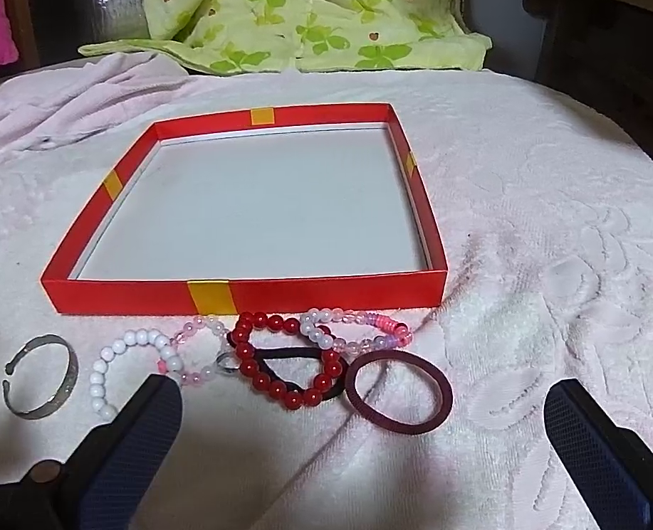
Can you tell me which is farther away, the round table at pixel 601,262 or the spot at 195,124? The spot at 195,124
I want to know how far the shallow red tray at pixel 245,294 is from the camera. 24.9 cm
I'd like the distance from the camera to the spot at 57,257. 27.2 cm
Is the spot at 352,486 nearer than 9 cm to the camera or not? No
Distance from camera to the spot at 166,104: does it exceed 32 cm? Yes
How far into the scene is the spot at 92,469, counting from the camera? 6.8 cm
